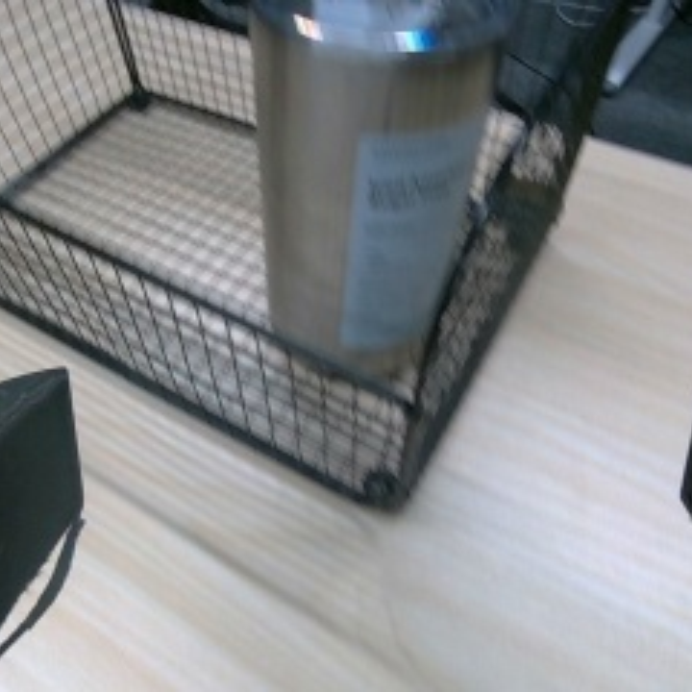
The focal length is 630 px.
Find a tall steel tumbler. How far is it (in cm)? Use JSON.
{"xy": [373, 67], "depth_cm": 18.3}
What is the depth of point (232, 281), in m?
0.36
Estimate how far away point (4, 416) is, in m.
0.07
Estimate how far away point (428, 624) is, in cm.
24.9
